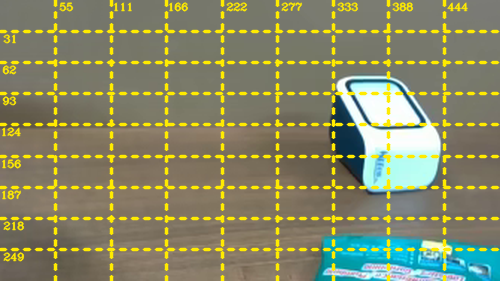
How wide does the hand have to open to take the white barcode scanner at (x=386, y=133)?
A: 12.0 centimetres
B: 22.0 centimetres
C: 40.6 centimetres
A
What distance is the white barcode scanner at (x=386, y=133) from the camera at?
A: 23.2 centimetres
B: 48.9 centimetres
B
